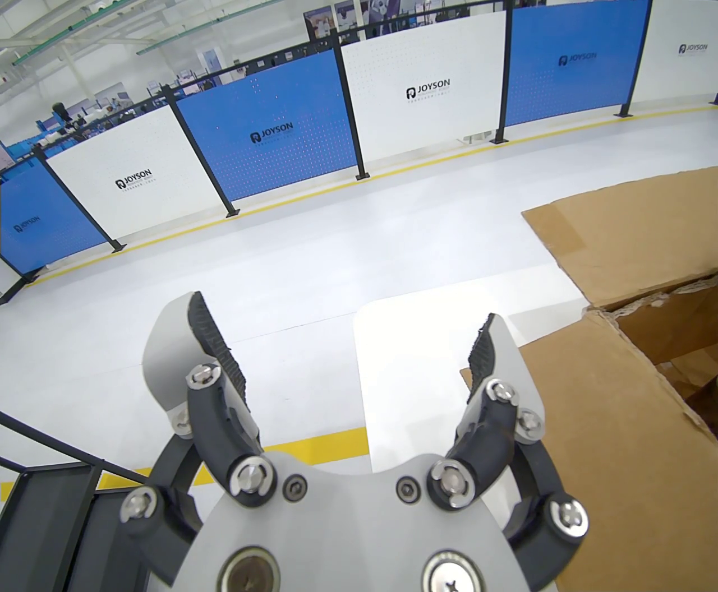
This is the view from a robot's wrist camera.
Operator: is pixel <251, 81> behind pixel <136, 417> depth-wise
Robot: Yes
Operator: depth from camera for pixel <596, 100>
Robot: 2.46 m
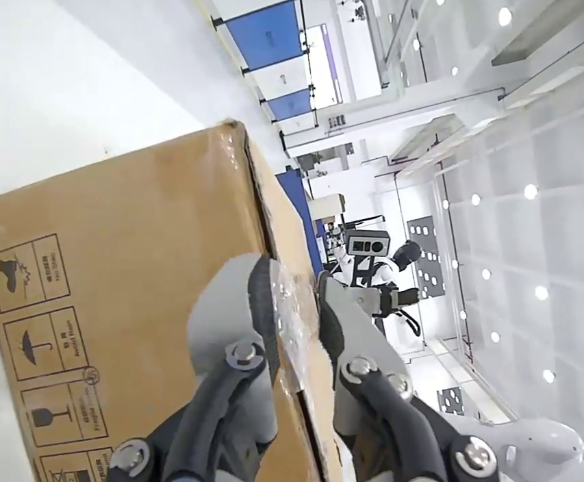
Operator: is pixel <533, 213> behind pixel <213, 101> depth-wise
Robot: Yes
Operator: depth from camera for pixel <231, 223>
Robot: 0.16 m
